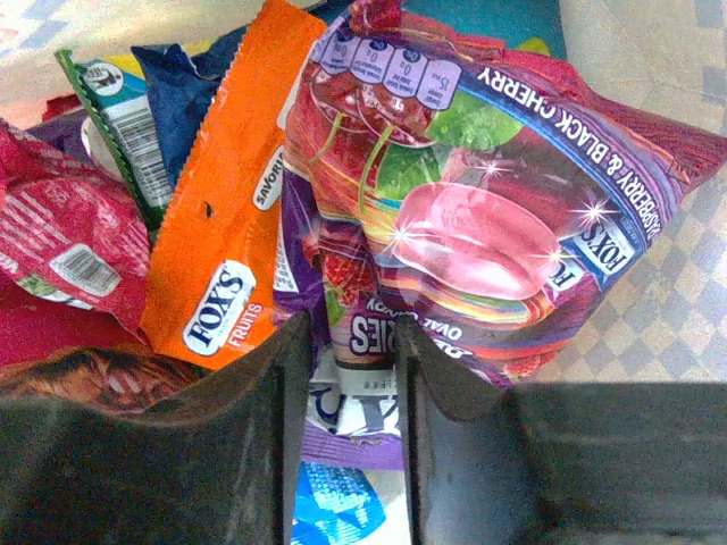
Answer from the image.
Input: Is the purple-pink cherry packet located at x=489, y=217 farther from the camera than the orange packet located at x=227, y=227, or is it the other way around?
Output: orange packet
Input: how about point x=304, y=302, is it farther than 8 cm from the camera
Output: yes
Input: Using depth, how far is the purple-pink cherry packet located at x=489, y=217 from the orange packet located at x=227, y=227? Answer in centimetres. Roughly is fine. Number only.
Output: 9
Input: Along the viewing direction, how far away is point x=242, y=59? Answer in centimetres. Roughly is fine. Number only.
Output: 14
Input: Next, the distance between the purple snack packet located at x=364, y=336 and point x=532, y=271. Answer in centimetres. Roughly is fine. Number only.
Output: 5
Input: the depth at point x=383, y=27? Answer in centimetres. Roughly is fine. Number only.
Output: 11
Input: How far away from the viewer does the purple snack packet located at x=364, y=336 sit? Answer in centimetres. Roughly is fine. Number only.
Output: 14
